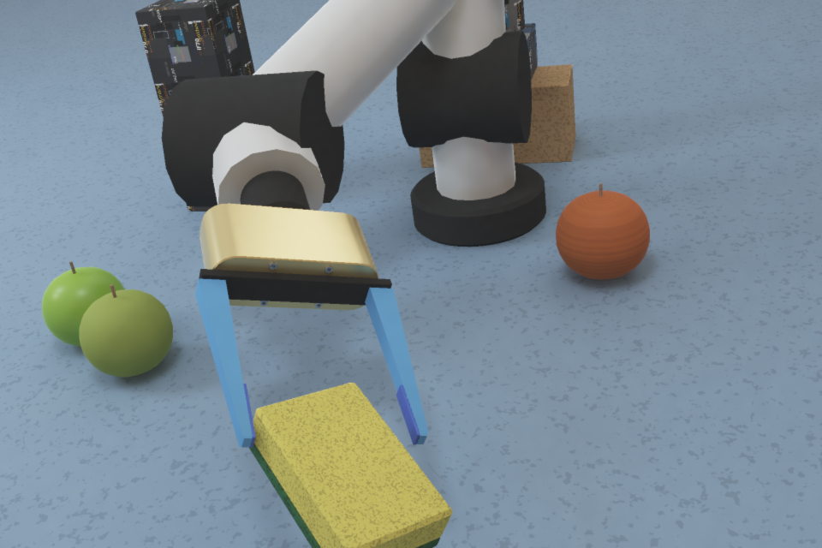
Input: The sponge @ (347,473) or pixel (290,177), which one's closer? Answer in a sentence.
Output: Of the two, pixel (290,177) and the sponge @ (347,473), the one nearest the camera is the sponge @ (347,473).
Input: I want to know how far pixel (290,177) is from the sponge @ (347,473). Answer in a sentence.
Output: The Euclidean distance from pixel (290,177) to the sponge @ (347,473) measures 241 mm.
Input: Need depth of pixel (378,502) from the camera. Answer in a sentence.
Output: The image puts pixel (378,502) at a depth of 418 mm.
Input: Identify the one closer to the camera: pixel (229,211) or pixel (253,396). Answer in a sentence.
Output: Of pixel (229,211) and pixel (253,396), the lower depth value goes to pixel (229,211).
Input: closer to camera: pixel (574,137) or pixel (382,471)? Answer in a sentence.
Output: Measured from the camera, the closer of pixel (574,137) and pixel (382,471) is pixel (382,471).
